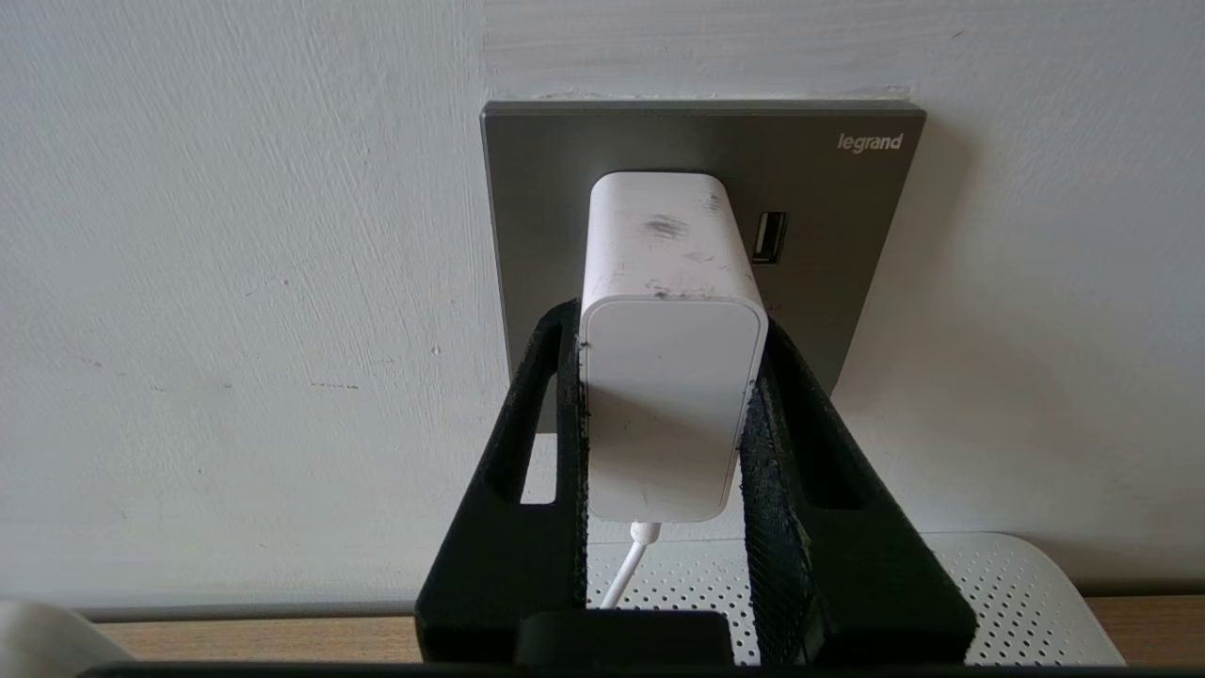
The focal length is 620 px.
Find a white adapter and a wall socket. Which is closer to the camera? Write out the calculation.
White adapter: at (671, 332), depth ≈ 9.4 cm
Wall socket: at (810, 158), depth ≈ 12.1 cm
Depths: 9.4 < 12.1
Closer to the camera: white adapter
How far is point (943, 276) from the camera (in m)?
0.149
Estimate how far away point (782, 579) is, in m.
0.079
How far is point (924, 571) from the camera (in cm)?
6.9
